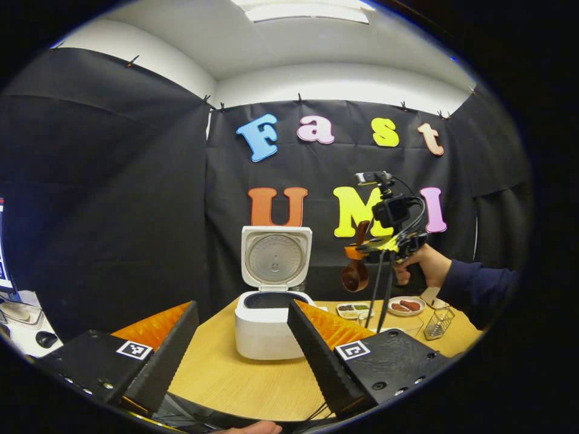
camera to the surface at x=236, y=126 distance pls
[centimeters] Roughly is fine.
107 centimeters
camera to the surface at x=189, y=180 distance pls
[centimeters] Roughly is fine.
88 centimeters
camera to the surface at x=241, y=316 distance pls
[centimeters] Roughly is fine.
34 centimeters
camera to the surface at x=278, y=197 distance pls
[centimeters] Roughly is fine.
101 centimeters
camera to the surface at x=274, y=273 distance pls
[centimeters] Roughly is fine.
63 centimeters
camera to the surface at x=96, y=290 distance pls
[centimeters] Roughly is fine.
39 centimeters
